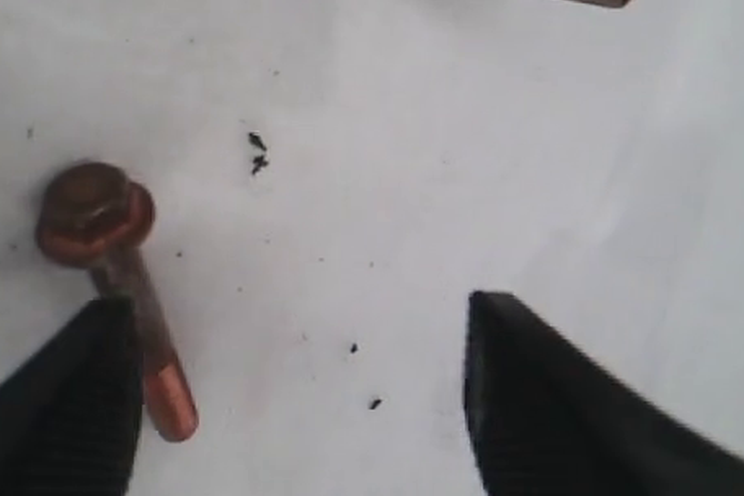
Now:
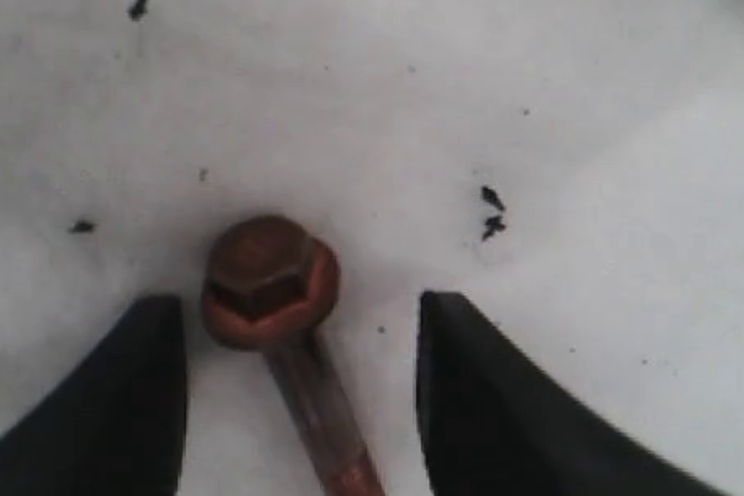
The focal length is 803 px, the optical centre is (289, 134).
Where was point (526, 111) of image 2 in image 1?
[276, 71]
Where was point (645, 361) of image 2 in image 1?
[375, 265]
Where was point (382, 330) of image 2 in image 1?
[180, 255]
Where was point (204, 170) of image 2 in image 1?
[31, 128]
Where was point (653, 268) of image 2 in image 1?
[375, 190]
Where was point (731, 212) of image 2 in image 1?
[424, 144]
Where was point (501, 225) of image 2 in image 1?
[265, 162]
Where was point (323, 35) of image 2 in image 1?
[121, 12]
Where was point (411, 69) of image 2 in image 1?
[190, 39]
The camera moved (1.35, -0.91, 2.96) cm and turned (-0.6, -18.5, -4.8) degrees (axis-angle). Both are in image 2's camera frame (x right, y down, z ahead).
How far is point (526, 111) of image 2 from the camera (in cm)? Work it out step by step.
In image 1: (276, 71)
Lens distortion: small
With the camera's turn undone = (276, 71) rotated by (0.6, 18.5, 4.8) degrees = (549, 70)
Parallax in y = 70 - 111 = -41 px
Pixels from centre = 70 - 134 = -64 px
Depth = (focal length · move down - pixels from centre · move ahead) / parallax = (803 · (-0.91) - (-64) · 2.96) / (-41) = (-730.73 - (-189.44)) / (-41) = -541.29 / (-41) = 13.2 cm
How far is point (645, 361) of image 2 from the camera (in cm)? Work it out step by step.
In image 1: (375, 265)
Lens distortion: small
With the camera's turn undone = (375, 265) rotated by (0.6, 18.5, 4.8) degrees = (644, 287)
Parallax in y = 287 - 361 = -74 px
Pixels from centre = 287 - 134 = 153 px
Depth = (focal length · move down - pixels from centre · move ahead) / parallax = (803 · (-0.91) - 153 · 2.96) / (-74) = (-730.73 - 452.88) / (-74) = -1183.61 / (-74) = 16.0 cm
